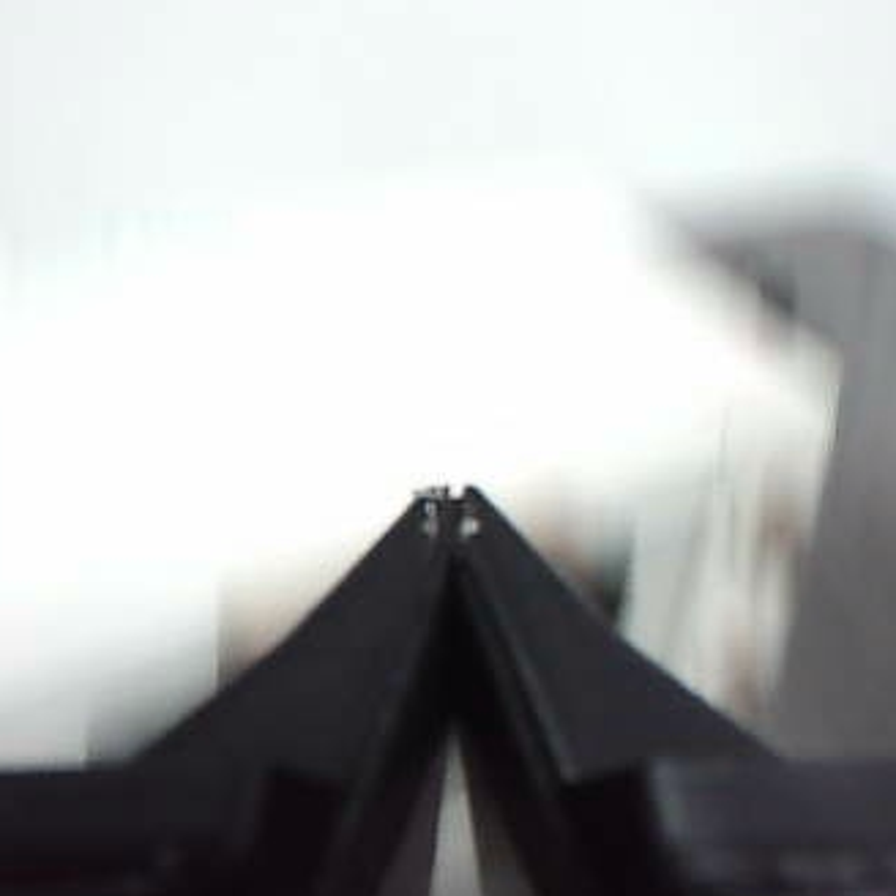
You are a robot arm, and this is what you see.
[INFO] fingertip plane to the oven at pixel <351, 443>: 279 mm
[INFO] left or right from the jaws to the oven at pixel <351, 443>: left
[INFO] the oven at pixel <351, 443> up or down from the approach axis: down
